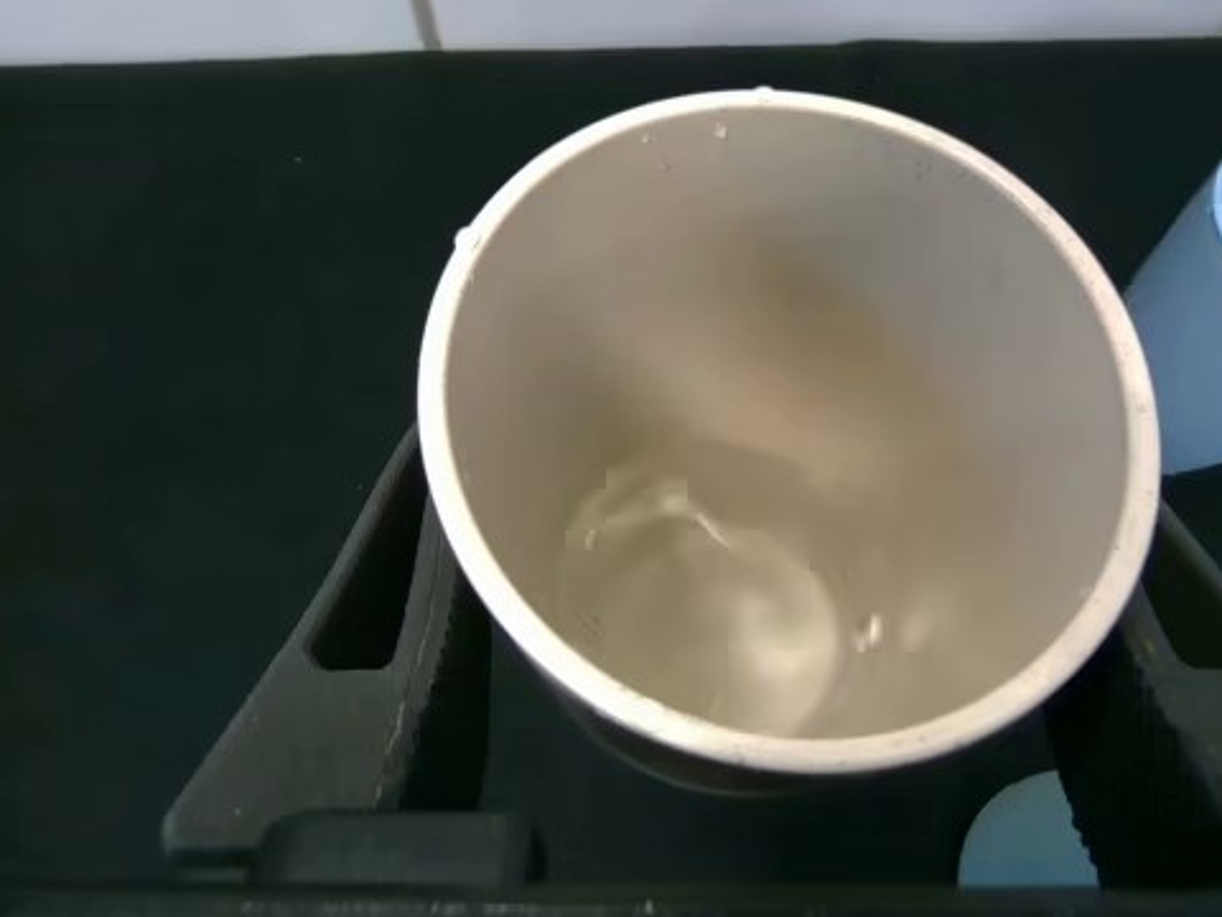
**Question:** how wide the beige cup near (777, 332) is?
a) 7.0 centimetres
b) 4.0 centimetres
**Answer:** a)

